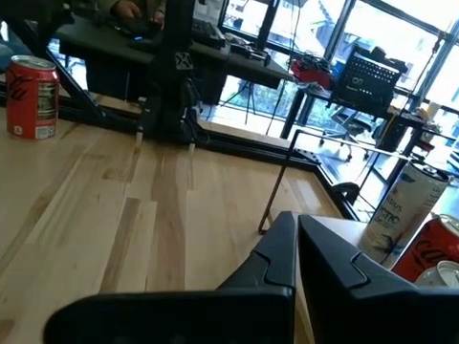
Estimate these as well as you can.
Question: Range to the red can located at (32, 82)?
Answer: 18.1 inches

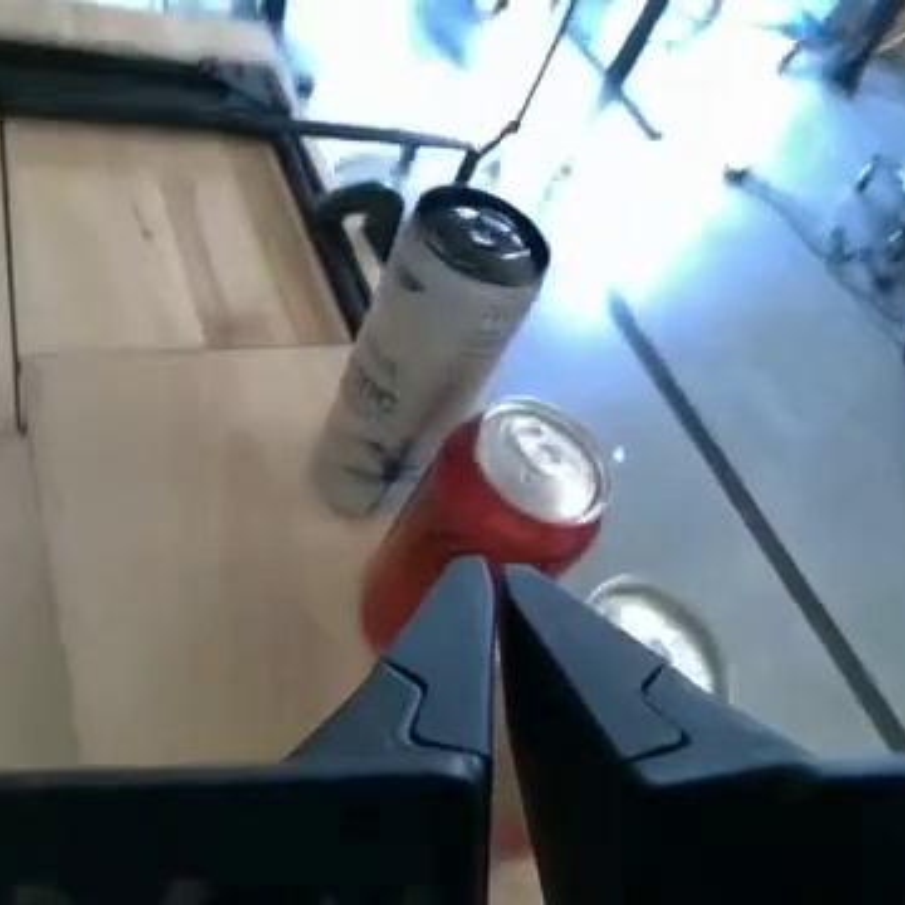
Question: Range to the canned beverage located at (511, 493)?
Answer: 10.8 inches

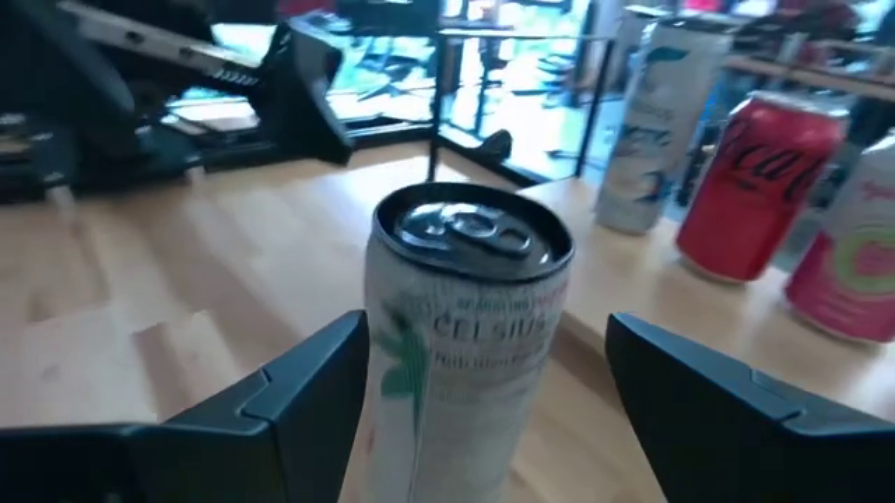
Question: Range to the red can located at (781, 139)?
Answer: 10.7 inches

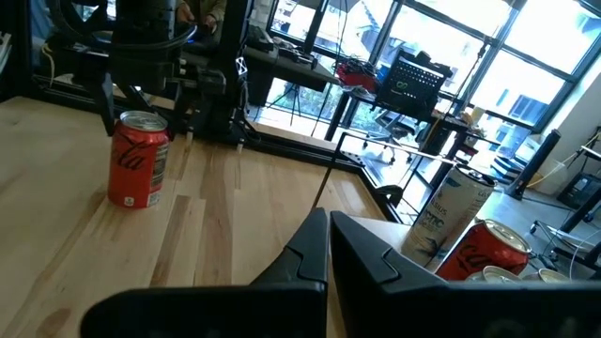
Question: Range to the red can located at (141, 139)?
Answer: 14.4 inches

